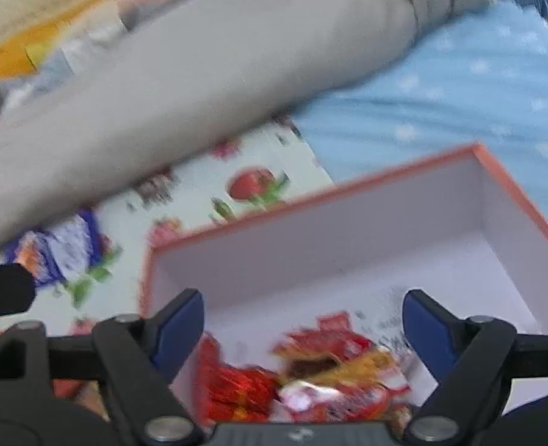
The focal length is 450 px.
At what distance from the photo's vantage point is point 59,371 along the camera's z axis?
0.275ft

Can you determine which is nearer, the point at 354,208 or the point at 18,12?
the point at 354,208

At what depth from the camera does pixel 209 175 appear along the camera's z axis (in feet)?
2.200

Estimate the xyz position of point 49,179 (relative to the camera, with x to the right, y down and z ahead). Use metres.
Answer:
(-0.366, -0.064, 0.671)

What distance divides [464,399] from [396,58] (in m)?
0.782

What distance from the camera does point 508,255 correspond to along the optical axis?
1.275 feet

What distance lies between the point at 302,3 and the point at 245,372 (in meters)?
0.667

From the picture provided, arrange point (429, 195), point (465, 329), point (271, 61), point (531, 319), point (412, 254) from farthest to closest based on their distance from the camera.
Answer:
point (271, 61)
point (412, 254)
point (429, 195)
point (531, 319)
point (465, 329)

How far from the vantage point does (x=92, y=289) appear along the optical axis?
0.572m

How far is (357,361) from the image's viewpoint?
351 millimetres

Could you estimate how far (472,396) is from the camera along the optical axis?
6.4cm

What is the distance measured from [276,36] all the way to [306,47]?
0.066m

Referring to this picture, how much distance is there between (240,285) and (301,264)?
68mm

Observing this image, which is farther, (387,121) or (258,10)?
(258,10)

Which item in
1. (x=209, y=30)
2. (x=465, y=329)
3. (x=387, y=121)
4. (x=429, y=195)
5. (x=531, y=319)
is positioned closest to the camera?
(x=465, y=329)

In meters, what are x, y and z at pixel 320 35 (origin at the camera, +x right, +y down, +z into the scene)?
(0.075, -0.310, 0.704)

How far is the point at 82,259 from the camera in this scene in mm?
610

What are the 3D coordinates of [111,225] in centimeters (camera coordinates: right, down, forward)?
(-24.7, 0.6, 65.8)

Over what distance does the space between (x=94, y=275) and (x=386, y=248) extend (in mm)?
390

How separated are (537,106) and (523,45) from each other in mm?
212

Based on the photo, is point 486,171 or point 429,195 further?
point 429,195

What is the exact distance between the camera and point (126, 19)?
3.136ft

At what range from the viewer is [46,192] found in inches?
26.33
